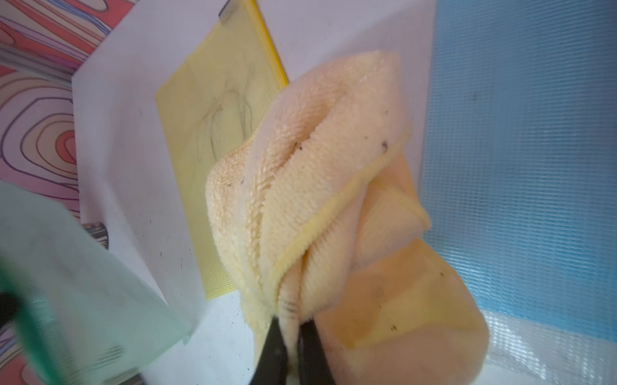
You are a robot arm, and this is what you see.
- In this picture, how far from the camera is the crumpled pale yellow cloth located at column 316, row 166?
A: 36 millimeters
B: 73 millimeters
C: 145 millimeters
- B
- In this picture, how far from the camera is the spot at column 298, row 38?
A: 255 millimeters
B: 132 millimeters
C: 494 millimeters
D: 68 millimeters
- A
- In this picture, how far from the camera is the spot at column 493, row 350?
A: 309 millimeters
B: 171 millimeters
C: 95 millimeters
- B
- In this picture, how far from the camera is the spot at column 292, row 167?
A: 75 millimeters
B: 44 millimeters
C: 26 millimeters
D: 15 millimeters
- A
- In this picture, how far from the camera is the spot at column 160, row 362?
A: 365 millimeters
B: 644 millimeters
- A
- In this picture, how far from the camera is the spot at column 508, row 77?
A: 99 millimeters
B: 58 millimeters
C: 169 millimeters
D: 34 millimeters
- C
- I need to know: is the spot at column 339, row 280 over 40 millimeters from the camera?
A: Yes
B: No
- A
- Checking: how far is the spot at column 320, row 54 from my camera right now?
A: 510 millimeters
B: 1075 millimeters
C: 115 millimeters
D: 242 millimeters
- D
